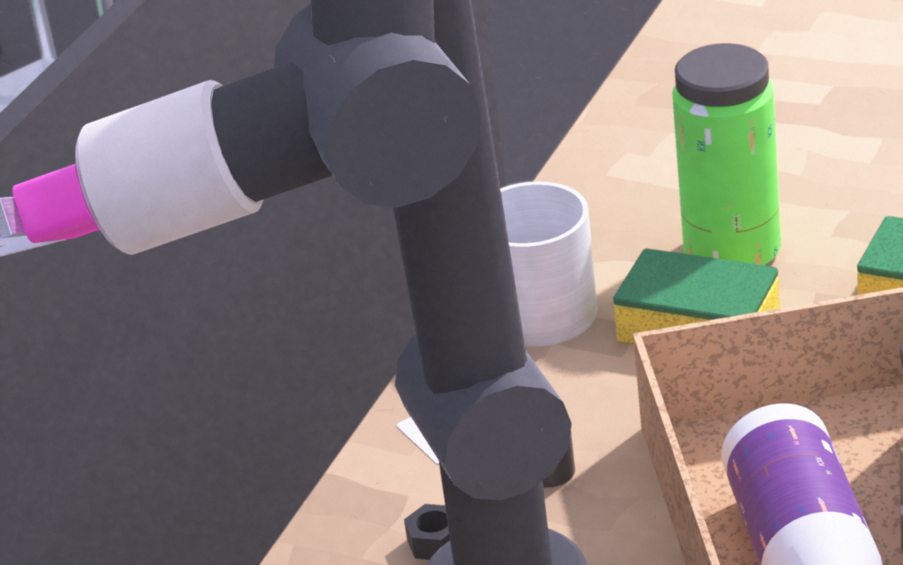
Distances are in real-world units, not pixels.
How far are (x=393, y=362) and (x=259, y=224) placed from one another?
305 millimetres

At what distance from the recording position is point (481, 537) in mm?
1441

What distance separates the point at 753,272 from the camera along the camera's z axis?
1.708 metres

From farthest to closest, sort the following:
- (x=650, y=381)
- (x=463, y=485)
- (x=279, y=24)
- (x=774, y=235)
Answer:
(x=279, y=24) > (x=774, y=235) > (x=650, y=381) > (x=463, y=485)

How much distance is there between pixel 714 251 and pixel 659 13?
0.385 metres

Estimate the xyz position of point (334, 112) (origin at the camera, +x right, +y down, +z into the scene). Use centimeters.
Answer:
(-5.2, -7.5, 113.9)

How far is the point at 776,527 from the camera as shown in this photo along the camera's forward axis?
4.785 ft

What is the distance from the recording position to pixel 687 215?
176.0cm

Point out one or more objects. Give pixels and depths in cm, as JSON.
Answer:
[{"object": "sponge", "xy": [689, 292], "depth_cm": 169.8}, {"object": "nut", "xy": [425, 530], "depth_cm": 157.9}]

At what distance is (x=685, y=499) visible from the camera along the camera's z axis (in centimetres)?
148.2

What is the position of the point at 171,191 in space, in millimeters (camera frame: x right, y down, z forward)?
(-128, -42, 1183)

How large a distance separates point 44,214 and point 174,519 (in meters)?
0.737

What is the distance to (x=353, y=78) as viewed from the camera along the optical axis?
114.0 cm

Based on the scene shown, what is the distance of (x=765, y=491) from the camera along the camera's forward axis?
1.483 meters

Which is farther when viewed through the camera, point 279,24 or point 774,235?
point 279,24

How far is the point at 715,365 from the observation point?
161.8cm

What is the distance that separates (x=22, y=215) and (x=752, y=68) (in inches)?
25.68

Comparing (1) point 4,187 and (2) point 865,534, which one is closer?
(2) point 865,534
